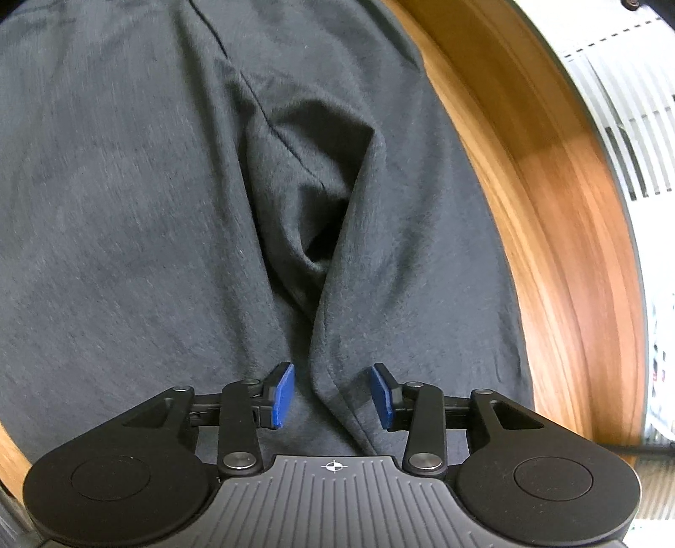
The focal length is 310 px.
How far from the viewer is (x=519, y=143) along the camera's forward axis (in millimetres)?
345

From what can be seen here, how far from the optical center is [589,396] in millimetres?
401

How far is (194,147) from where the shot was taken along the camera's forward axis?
13.1cm

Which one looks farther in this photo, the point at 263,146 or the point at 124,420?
the point at 263,146

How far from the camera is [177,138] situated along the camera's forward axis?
128mm

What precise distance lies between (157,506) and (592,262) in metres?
0.494

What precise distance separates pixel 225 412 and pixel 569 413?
1.946 feet

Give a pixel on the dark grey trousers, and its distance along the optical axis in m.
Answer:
(139, 218), 0.121 m

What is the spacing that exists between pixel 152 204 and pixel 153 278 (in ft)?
0.114

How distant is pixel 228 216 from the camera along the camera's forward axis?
0.137 m

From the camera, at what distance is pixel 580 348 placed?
39.4 cm

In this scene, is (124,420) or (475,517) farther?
(124,420)

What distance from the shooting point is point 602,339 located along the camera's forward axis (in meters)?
0.358

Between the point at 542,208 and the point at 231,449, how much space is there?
0.455m

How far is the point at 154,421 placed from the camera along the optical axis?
7.3cm

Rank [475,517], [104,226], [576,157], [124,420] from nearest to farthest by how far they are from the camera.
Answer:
[475,517] → [124,420] → [104,226] → [576,157]

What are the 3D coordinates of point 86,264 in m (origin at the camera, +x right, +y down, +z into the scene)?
(-0.116, -0.009, 0.109)

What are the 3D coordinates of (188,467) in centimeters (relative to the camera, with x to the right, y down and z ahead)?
(-3.1, 3.8, 5.1)
